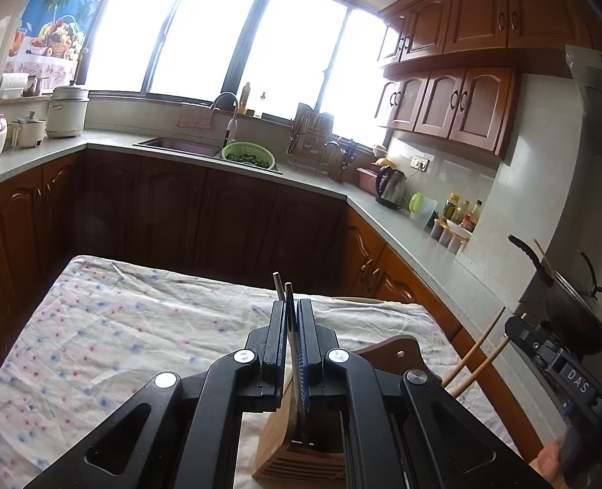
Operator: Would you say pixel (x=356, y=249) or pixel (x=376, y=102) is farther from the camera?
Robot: Pixel (x=376, y=102)
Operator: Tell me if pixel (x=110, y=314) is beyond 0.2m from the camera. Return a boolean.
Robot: True
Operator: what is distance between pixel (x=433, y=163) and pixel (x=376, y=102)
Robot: 0.64m
